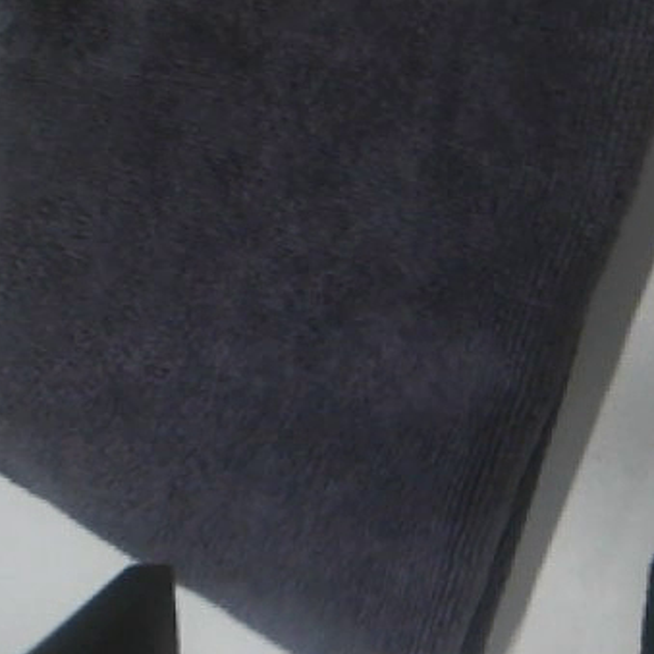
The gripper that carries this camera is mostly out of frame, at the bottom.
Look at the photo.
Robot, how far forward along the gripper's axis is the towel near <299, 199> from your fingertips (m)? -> 0.082 meters forward.
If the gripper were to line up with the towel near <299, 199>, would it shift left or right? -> Going by the photo, left.
